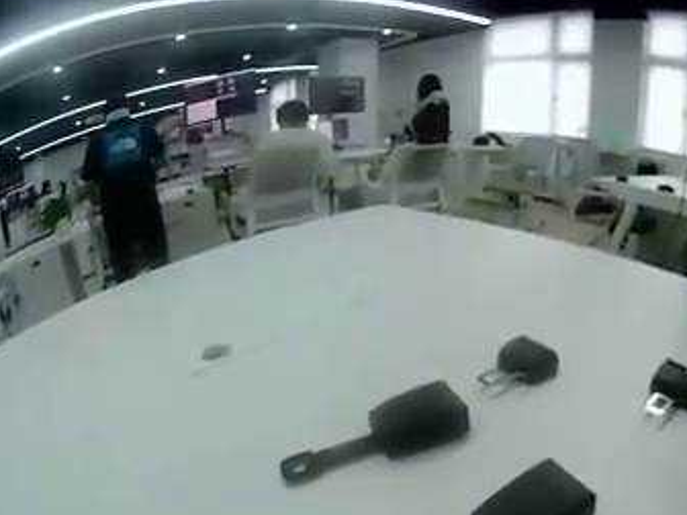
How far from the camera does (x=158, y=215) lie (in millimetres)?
2753

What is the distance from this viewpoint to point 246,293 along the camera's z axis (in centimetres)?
74.9

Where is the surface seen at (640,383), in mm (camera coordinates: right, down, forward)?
(293, 116, 342)

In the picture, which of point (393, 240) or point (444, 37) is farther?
point (444, 37)

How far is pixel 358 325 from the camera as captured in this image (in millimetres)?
554

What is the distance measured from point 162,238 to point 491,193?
100.84 inches

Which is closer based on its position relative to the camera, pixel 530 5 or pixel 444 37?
pixel 530 5

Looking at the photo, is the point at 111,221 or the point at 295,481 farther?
the point at 111,221

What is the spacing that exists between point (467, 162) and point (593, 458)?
3436 mm

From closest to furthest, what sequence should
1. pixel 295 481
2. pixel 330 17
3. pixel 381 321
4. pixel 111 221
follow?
1. pixel 295 481
2. pixel 381 321
3. pixel 111 221
4. pixel 330 17

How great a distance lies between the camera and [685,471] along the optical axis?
8.79 inches

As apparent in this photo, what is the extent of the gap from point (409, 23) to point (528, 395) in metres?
5.28

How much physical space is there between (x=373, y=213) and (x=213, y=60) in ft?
16.75

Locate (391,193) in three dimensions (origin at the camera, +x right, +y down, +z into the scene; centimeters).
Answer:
(31.2, -44.3, 295.7)

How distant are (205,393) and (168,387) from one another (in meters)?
0.07

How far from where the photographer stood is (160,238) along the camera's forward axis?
9.116 feet

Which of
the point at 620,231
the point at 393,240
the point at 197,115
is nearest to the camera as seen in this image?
the point at 393,240

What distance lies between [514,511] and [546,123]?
4.13 meters

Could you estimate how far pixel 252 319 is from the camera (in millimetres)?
626

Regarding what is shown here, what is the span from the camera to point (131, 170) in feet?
8.35

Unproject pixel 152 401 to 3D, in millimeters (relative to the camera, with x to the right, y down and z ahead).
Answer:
(-232, 147, 453)

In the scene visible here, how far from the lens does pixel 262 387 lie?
44.6 cm

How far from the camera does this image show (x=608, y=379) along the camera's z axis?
358mm
